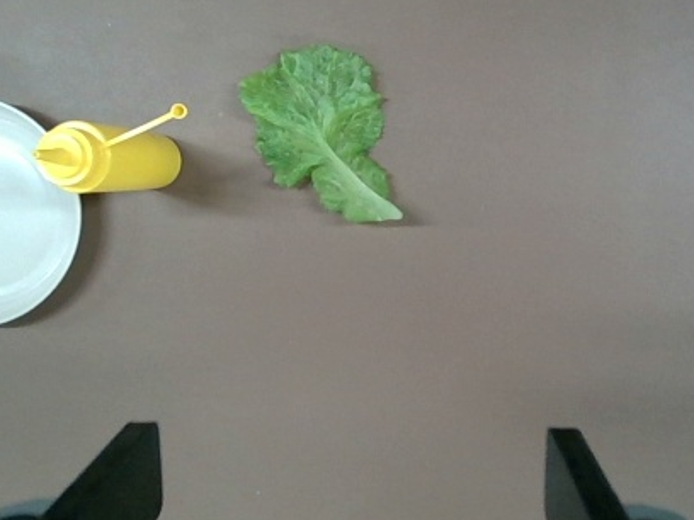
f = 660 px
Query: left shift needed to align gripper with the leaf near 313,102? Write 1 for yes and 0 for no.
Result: 1
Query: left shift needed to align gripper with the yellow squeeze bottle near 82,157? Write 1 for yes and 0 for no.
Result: 1
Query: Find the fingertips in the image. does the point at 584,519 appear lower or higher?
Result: lower
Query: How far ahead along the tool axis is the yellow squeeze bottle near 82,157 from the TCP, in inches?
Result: 10.6 in
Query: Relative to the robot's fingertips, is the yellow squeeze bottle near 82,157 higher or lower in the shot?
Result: higher
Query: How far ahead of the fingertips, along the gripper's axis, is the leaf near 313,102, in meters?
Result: 0.401 m
